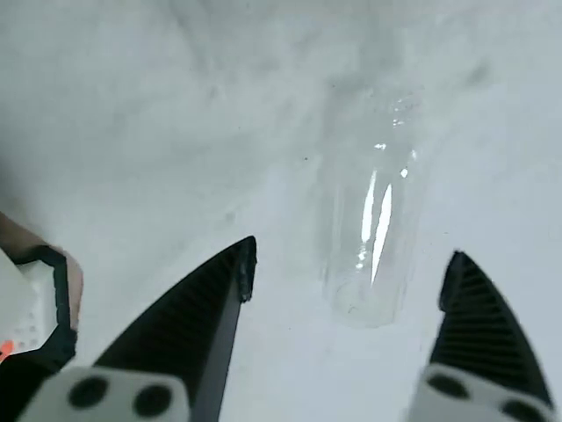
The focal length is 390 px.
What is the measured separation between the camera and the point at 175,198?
0.677ft

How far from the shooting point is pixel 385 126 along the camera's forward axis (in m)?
0.188

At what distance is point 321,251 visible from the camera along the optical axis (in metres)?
0.216

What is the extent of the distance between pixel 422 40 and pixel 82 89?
0.512 ft

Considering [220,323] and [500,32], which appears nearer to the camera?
[220,323]

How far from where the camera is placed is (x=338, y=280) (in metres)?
0.223

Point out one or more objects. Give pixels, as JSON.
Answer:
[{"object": "clear bottle", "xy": [373, 238]}]

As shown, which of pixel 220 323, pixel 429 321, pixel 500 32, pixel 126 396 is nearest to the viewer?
pixel 126 396

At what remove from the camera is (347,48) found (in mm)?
174

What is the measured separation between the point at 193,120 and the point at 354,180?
8.4 cm

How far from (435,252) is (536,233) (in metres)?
0.051

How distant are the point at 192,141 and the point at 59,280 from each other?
0.106m

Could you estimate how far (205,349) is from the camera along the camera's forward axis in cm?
9.0

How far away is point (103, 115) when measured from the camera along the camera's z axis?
19.1 cm

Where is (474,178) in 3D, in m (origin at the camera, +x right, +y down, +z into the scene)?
(0.092, -0.016, 0.196)

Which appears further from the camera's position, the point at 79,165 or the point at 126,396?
the point at 79,165

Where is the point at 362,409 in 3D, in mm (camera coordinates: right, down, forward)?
(49, 131, 263)

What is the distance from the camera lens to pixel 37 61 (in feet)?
0.598
